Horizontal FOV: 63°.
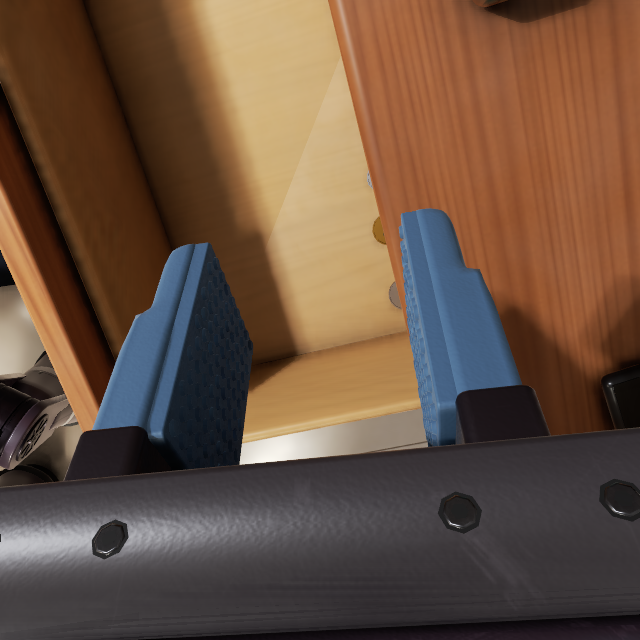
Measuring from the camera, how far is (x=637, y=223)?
0.21 m

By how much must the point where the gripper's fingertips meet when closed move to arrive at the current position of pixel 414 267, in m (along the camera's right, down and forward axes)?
(0.019, -0.002, -0.030)

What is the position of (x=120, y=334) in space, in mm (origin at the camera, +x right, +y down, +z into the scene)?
(-138, 10, 359)

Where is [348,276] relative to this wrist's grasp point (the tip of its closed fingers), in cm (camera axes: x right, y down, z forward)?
(2.6, -3.0, 33.2)

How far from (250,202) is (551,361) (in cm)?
30.0

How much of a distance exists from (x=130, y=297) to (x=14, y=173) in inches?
4.35

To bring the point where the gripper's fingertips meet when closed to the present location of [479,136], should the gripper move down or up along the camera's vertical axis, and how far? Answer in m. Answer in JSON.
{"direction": "up", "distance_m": 0.064}

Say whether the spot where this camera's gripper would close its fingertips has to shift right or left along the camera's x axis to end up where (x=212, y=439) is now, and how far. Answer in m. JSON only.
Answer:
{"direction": "left", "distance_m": 0.021}

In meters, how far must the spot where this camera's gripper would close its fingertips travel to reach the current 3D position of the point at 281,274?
0.34

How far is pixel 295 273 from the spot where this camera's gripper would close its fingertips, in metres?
0.34

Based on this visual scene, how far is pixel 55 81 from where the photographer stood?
13.87 inches

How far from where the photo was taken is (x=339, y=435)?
862mm

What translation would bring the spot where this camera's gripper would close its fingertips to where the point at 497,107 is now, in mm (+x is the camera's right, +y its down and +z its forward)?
(69, -74, 70)

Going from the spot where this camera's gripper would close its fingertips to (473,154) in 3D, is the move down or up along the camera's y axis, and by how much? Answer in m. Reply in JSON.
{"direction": "up", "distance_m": 0.058}

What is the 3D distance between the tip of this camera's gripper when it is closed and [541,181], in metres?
0.13

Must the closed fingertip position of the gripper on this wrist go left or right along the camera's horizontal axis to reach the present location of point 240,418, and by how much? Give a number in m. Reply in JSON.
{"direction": "left", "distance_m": 0.019}

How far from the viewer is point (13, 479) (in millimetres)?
861

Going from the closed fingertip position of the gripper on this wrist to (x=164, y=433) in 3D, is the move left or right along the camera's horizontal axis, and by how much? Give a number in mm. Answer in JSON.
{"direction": "left", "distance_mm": 25}

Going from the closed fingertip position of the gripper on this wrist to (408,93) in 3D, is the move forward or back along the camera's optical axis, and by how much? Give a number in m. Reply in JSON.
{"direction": "forward", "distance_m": 0.072}

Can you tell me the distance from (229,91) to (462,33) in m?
0.28
